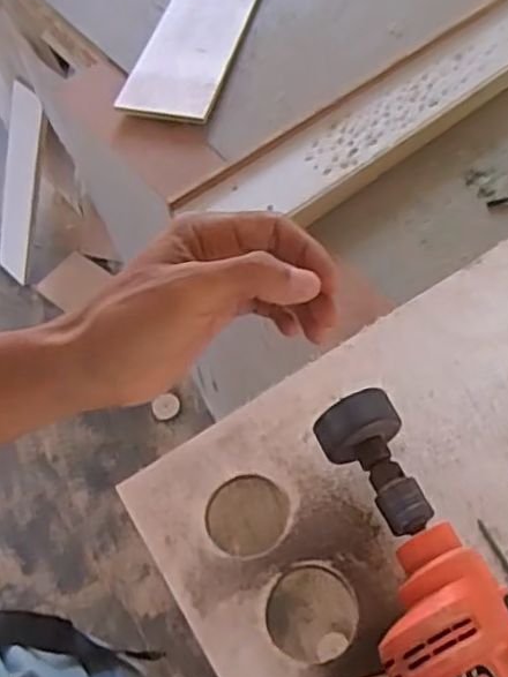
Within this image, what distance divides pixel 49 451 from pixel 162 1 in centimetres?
91.6

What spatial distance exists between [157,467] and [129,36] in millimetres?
675

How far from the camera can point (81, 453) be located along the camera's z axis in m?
1.52

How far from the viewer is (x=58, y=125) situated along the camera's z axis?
138.0 centimetres

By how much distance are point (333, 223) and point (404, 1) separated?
1.298 feet

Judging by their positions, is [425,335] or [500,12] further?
[500,12]

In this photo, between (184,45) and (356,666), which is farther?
(184,45)

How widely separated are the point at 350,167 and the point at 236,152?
15.0cm

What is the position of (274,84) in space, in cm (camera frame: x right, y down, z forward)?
(2.6, -32.0, 89.7)

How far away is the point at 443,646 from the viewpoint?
1.471 ft

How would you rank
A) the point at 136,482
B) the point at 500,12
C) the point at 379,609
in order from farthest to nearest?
the point at 500,12, the point at 136,482, the point at 379,609

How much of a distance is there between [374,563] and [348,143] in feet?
1.58

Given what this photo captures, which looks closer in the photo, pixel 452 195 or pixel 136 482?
pixel 136 482

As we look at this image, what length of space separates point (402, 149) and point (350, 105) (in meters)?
0.09

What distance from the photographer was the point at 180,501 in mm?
592

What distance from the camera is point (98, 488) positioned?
1.47m

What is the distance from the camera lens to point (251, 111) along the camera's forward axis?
2.871 feet

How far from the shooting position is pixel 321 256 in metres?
0.37

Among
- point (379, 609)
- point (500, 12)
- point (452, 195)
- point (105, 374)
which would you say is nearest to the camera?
point (105, 374)

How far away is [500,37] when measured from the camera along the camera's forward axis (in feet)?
2.90

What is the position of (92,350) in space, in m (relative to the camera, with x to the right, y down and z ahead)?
(-0.076, 0.004, 0.354)

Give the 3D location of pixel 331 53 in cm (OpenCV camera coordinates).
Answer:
(10.1, -36.8, 91.5)

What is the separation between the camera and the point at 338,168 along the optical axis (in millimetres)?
818
